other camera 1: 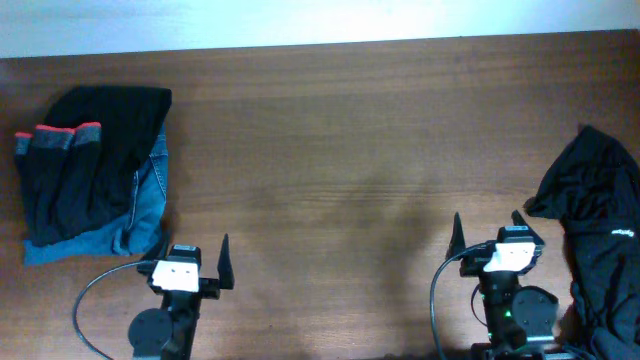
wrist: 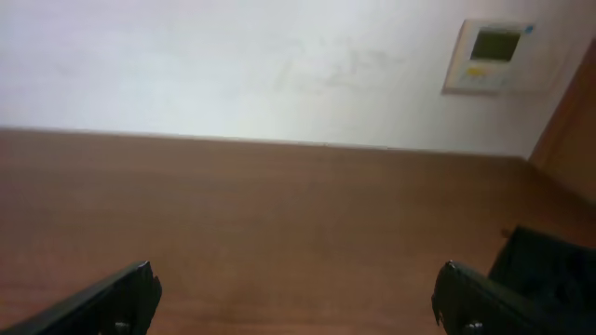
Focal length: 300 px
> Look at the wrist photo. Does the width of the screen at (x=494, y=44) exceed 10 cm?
no
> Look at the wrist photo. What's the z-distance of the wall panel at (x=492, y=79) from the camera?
Looks like 58.7 cm.
